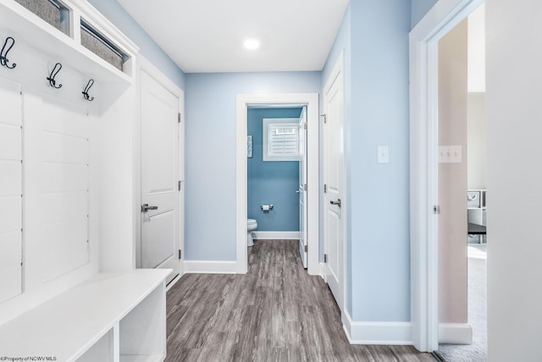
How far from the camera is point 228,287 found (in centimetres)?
266

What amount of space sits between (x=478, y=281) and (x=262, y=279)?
227 cm

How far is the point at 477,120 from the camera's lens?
412 centimetres

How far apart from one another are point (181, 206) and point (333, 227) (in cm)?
168

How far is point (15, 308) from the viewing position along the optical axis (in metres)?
1.08

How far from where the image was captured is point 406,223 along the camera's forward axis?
178cm

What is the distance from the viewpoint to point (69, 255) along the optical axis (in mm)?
1378

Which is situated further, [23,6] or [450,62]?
[450,62]

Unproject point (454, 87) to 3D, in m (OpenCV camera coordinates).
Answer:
(1.20, -0.61, 1.72)

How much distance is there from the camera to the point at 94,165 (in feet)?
5.10

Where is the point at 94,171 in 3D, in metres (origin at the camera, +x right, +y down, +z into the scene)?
(-1.05, -0.06, 1.56)

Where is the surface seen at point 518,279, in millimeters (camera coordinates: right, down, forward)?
(883, 350, 935)

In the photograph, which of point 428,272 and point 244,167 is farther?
point 244,167

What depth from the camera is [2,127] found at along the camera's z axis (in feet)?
3.40

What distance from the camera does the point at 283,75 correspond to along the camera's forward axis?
3.06 metres

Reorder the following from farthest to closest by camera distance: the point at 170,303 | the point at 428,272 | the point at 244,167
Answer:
the point at 244,167, the point at 170,303, the point at 428,272

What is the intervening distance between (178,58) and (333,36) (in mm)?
1562

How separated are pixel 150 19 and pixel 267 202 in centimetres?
334

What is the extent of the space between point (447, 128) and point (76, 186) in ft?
7.48

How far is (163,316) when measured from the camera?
60.2 inches

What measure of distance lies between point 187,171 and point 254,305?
5.46 ft

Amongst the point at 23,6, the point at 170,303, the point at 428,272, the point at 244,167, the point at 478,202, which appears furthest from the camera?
the point at 478,202

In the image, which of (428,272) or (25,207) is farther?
(428,272)
